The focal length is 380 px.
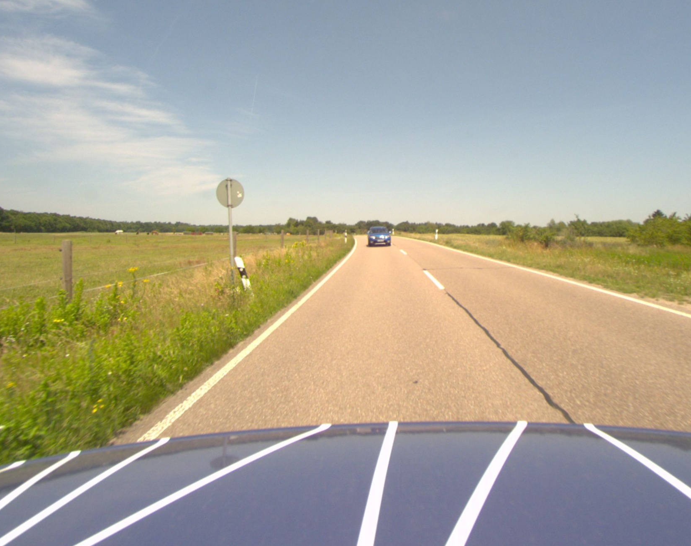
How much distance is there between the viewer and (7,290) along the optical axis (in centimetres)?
1204

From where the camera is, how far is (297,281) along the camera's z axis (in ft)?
37.4

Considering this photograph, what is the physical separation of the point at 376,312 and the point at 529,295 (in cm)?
365

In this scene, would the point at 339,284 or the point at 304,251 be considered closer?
the point at 339,284

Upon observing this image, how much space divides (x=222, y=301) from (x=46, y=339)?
289 centimetres

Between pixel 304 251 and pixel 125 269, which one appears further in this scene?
pixel 304 251

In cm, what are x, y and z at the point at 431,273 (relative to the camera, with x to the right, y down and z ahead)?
(309, 0, 1322)

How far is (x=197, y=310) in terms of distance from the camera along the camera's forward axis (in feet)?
25.0

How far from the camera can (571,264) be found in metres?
11.6

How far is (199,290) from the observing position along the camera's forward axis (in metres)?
8.67

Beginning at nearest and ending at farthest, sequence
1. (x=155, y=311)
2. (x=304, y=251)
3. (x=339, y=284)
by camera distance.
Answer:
(x=155, y=311) → (x=339, y=284) → (x=304, y=251)

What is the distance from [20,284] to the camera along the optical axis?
530 inches

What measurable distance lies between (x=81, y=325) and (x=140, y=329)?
0.74 meters

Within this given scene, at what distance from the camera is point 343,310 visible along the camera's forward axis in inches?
319

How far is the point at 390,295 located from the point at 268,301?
10.4ft

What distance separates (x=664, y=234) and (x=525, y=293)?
1417 inches

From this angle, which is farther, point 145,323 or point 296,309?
point 296,309

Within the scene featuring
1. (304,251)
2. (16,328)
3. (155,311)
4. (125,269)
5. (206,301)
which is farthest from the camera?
(304,251)

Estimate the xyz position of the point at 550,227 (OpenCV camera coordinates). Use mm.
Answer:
(16378, -3545, 28363)

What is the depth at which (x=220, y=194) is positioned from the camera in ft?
26.2

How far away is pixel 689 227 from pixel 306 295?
4176 cm

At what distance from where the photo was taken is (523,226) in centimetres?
2766

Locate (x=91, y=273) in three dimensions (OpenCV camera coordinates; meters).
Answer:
(-9.73, -0.09, 16.33)
